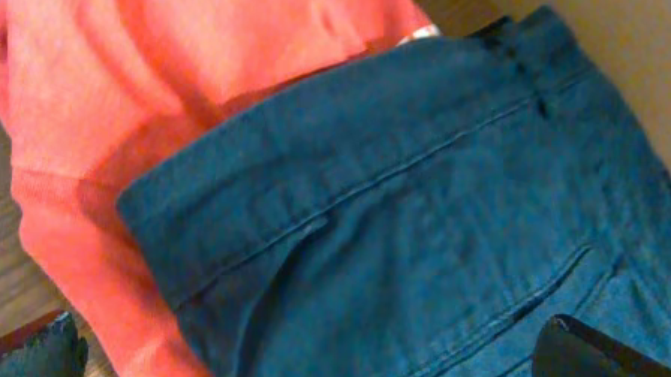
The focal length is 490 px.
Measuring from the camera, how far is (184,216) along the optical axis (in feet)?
0.453

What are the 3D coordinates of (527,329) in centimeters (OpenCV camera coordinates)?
(6.0, 4.4, 15.8)

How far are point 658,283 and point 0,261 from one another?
0.877 feet

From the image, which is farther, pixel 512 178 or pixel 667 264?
pixel 667 264

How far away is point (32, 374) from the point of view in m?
0.078

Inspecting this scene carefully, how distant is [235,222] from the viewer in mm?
140

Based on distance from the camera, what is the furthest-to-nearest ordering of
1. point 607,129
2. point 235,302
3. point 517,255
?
point 607,129
point 517,255
point 235,302

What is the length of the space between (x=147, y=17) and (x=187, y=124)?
3.8cm

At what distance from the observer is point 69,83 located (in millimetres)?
150

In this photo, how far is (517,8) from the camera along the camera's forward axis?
1.044ft

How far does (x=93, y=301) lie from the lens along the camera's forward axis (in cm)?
14.5

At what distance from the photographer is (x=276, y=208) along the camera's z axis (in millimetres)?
143

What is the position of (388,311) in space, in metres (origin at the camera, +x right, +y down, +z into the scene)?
(0.015, 0.035, 0.143)

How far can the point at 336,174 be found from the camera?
150 millimetres

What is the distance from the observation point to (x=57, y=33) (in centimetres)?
15.0

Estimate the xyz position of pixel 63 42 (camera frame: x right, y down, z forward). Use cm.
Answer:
(-8.9, -4.8, 15.1)

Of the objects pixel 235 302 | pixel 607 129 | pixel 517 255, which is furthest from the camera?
pixel 607 129

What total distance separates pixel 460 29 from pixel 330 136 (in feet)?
0.600

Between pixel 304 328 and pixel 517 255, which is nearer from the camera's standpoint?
pixel 304 328

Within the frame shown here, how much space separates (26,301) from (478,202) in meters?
0.151

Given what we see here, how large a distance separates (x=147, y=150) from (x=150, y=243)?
0.108ft

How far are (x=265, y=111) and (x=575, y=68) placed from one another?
0.156 meters
